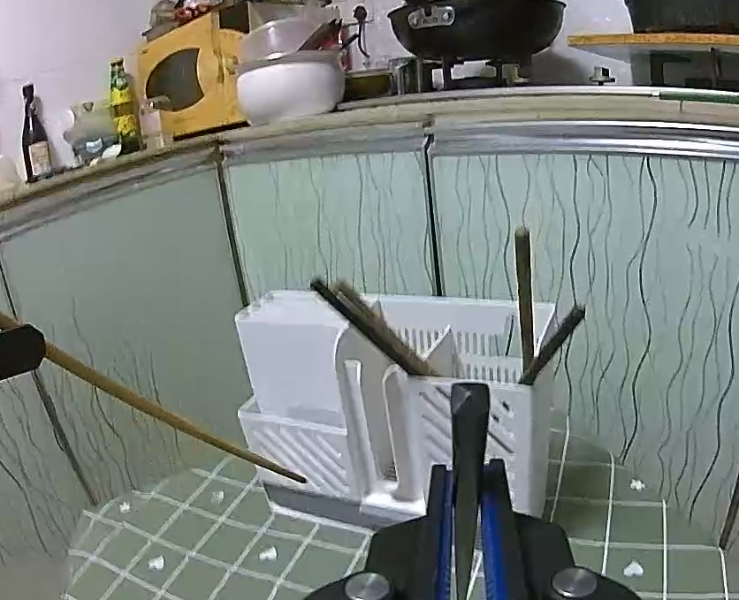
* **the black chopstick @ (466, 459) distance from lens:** 4 in
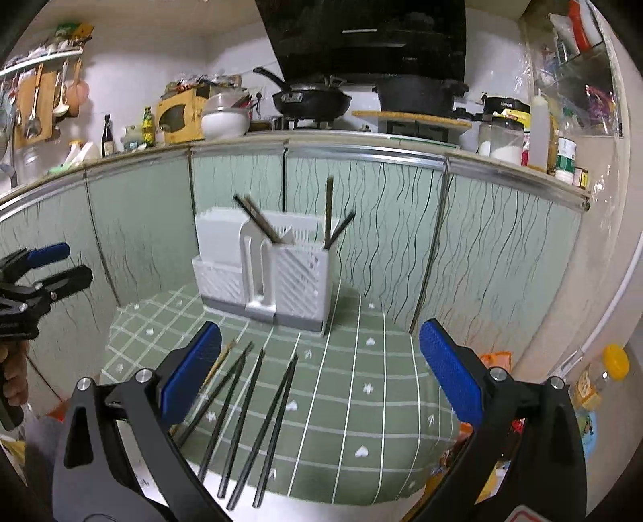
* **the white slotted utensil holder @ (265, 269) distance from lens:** 14 in
